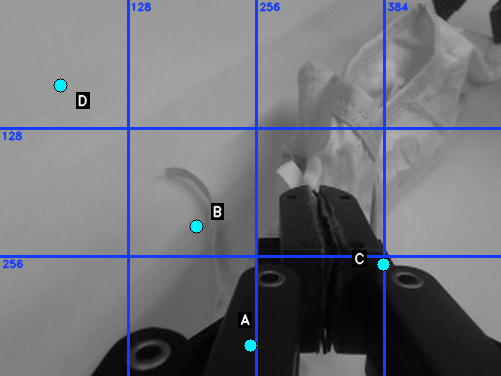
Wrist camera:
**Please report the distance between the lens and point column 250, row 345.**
5.6 centimetres.

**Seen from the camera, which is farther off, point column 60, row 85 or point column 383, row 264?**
Point column 60, row 85.

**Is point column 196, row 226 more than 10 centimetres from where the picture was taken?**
Yes.

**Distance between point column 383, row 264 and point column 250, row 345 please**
3.6 centimetres.

